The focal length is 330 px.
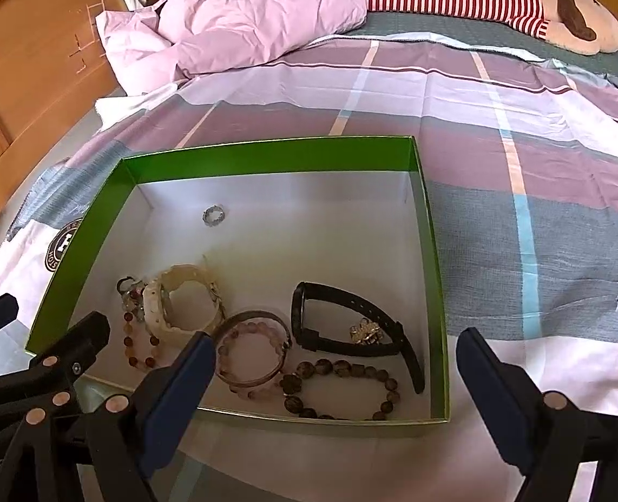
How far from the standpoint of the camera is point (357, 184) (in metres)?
0.28

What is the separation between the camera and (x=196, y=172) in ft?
0.95

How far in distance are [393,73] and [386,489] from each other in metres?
0.53

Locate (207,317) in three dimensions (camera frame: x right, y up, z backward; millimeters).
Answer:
(-80, -52, -250)

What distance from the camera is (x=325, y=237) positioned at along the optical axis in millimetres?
281

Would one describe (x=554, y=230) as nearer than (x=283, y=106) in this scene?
Yes

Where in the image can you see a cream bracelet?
(186, 303)

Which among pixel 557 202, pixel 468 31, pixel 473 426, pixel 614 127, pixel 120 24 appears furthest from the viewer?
pixel 468 31

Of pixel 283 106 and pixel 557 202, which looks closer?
pixel 557 202

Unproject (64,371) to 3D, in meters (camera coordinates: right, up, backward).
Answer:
(-0.096, -0.047, -0.097)

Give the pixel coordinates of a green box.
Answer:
(426, 238)

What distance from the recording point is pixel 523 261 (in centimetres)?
23.6

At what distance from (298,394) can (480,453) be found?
125mm

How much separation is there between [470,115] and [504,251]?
223 mm

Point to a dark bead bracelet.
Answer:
(343, 389)

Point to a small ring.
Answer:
[214, 215]

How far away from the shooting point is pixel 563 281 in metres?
0.22

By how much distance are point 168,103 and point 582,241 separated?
58.1cm

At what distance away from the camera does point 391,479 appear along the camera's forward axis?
0.16 metres

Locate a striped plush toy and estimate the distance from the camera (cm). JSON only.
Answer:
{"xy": [478, 0], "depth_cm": 62.3}

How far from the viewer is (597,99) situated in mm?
374

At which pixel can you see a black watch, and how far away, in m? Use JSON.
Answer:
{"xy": [343, 319], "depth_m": 0.234}

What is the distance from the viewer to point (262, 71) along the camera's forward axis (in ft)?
1.72
